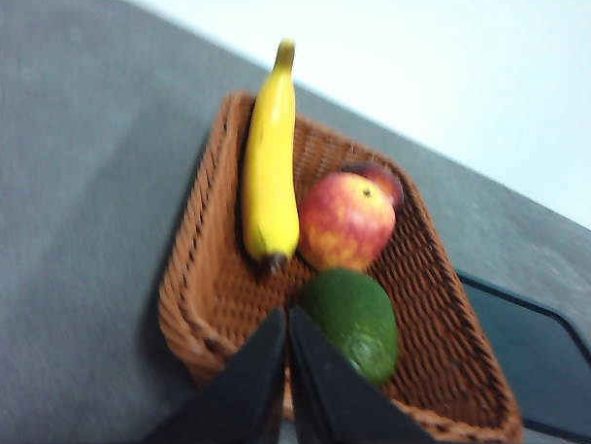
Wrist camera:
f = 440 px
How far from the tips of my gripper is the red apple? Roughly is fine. 7 in
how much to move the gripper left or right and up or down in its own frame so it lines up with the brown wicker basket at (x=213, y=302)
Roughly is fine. 2 in left, then 3 in down
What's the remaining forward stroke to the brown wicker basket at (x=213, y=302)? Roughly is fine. 5 in
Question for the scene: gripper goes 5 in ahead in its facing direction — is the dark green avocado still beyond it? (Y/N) N
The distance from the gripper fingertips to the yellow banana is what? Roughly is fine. 8 in
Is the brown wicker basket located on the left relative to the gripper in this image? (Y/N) Y
